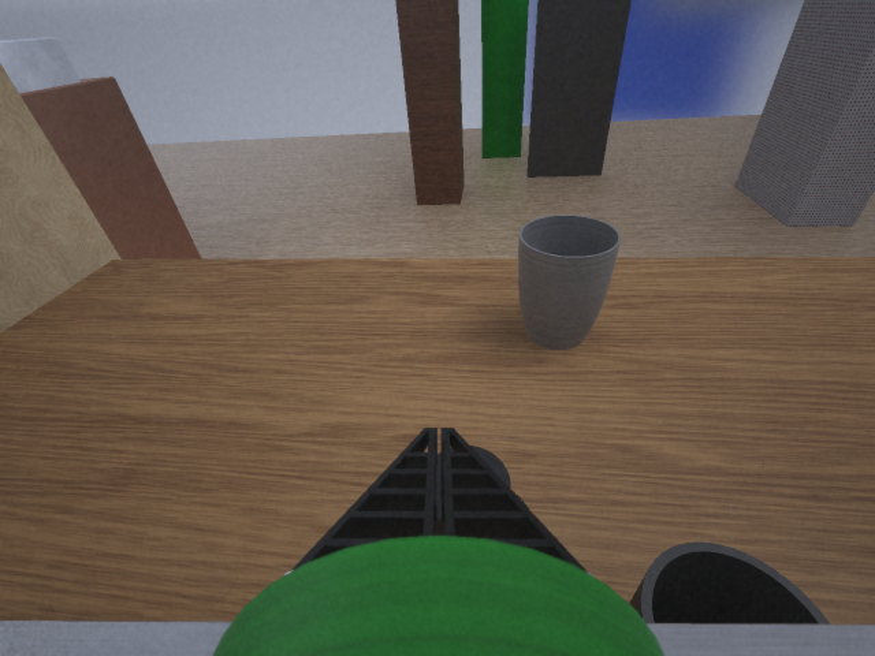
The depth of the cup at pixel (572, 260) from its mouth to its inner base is 94 millimetres.
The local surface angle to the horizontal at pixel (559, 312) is 84 degrees.
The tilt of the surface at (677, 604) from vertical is 1 degree.
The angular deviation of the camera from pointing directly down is 52 degrees.
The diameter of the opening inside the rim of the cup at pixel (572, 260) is 77 millimetres.
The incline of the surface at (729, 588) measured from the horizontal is 90 degrees.
